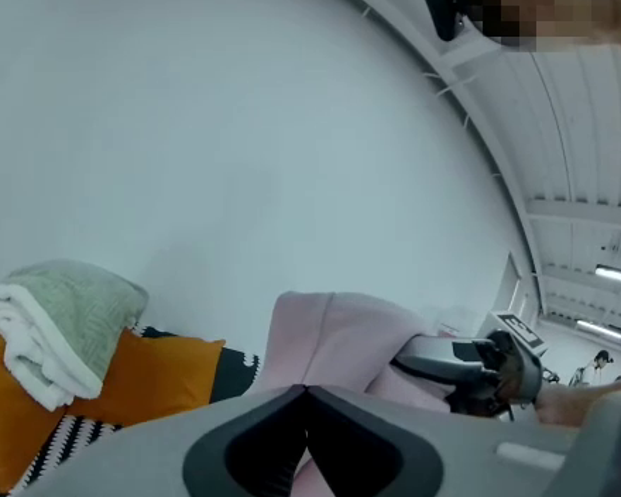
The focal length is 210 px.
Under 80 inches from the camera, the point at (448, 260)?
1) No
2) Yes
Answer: 2) Yes
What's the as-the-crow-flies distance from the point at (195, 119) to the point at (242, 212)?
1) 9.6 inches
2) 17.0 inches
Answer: 2) 17.0 inches
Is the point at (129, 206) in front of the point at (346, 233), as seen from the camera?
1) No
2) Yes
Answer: 2) Yes
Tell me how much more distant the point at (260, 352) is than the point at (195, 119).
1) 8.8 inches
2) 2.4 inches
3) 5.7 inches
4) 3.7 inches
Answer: 3) 5.7 inches
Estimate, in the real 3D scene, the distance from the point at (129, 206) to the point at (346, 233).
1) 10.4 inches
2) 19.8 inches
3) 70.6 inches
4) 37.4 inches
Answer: 4) 37.4 inches
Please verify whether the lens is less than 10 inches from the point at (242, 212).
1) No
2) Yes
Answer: 1) No
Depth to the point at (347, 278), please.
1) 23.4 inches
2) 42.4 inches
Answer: 2) 42.4 inches
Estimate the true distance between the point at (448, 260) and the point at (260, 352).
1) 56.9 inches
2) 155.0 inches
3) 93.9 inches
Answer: 1) 56.9 inches
